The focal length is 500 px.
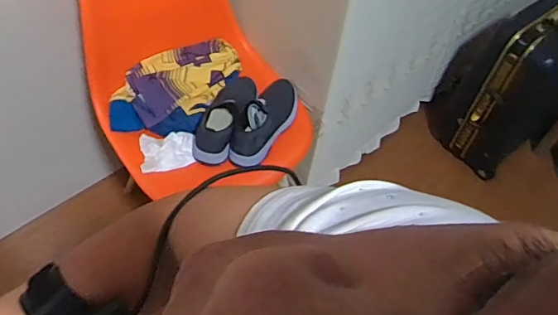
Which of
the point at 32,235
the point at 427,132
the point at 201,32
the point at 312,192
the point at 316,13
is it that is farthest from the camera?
the point at 427,132

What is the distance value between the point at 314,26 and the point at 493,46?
795mm

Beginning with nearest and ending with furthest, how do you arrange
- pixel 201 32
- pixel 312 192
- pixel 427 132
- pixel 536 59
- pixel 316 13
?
pixel 312 192 < pixel 316 13 < pixel 201 32 < pixel 536 59 < pixel 427 132

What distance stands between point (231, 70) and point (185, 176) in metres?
0.33

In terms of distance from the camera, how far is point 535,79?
1.47 m

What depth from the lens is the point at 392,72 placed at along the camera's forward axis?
4.645 ft

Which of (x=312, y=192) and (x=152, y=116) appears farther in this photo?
(x=152, y=116)

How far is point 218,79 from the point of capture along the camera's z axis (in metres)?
1.29

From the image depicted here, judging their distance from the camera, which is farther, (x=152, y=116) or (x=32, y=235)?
(x=32, y=235)

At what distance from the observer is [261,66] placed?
134.5cm

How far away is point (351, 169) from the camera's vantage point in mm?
1692

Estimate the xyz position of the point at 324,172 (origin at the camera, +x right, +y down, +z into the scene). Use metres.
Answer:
(0.142, 0.045, 1.540)

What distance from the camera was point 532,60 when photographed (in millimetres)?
1430

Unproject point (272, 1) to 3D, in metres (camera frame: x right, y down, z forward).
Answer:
(-0.015, -0.374, 1.197)

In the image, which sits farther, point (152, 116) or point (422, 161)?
point (422, 161)

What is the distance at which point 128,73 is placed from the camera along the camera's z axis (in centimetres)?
124.4

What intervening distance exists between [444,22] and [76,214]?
1.28 metres

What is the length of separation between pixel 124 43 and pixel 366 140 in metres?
0.83

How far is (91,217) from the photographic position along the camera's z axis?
1.61 metres

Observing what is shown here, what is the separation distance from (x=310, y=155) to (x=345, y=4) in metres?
0.47

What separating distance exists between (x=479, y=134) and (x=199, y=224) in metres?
1.39

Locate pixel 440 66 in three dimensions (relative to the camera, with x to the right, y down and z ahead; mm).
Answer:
(537, -303, 1667)

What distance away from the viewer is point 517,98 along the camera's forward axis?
4.981 feet
